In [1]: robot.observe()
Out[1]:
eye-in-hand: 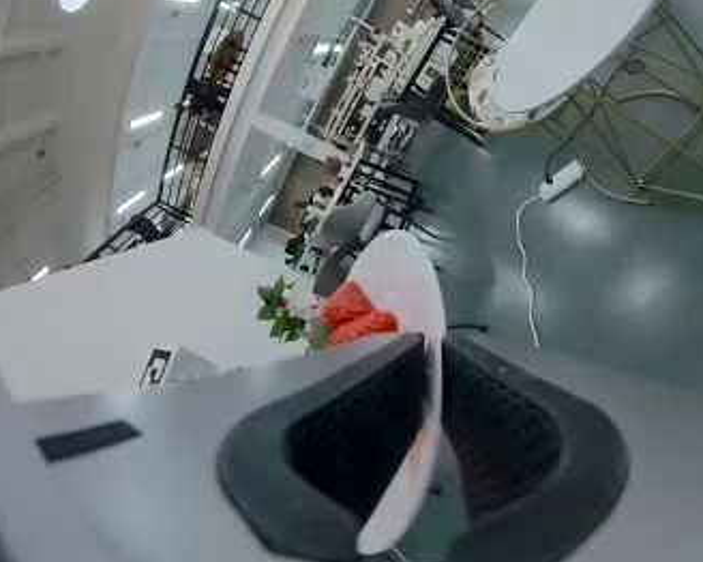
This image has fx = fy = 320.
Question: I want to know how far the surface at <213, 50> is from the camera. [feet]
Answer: 13.8

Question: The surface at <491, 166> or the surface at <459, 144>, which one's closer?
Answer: surface at <491, 166>

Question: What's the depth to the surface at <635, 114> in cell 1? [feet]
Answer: 2.6

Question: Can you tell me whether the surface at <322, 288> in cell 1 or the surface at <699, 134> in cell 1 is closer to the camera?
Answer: surface at <699, 134> in cell 1

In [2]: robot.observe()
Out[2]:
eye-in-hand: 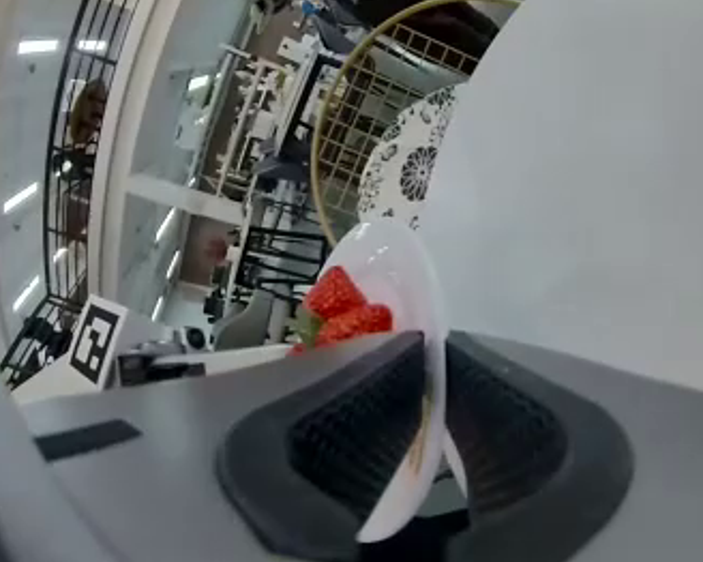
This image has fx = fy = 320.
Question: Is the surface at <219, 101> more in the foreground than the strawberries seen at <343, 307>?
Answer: nope

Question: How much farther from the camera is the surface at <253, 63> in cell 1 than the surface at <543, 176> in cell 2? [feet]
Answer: 12.9

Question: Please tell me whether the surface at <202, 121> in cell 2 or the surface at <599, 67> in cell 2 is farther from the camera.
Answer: surface at <202, 121> in cell 2

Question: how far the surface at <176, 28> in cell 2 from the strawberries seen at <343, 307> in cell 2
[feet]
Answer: 15.7

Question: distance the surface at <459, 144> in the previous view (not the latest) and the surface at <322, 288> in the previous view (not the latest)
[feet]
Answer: 5.4

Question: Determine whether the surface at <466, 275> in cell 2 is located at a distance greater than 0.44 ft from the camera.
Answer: yep

